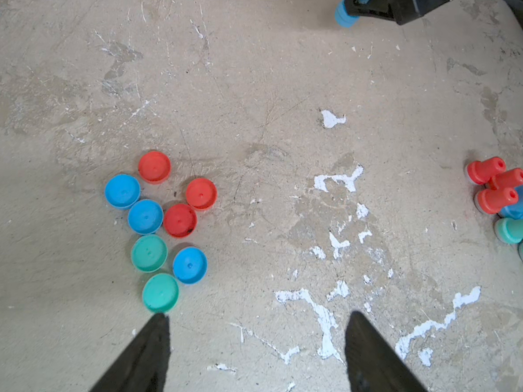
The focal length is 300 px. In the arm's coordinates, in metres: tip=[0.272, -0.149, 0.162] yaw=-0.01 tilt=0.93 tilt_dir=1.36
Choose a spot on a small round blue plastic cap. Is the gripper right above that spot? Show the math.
Small round blue plastic cap: at (189, 262)
Spot straight below the gripper: (208, 317)
Error right in the picture ≈ -0.017 m
Error up in the picture ≈ 0.037 m
Picture right, in the arm's axes = (cos(yaw), sin(yaw)) = (cos(-0.01), sin(-0.01)) = (1.000, -0.010)
Picture up, in the arm's axes = (-sin(yaw), cos(yaw)) = (0.010, 1.000)
Move = error right × picture right + error up × picture up = -0.017 × (1.000, -0.010) + 0.037 × (0.010, 1.000) = (-0.017, 0.037) m
Goal = tip + move = (0.272, -0.149) + (-0.017, 0.037) = (0.255, -0.112) m
Length of the move = √((-0.017)² + 0.037²) = 0.041 m
Lined up (within 0.02 m)? 0.041 ≥ 0.02, so no
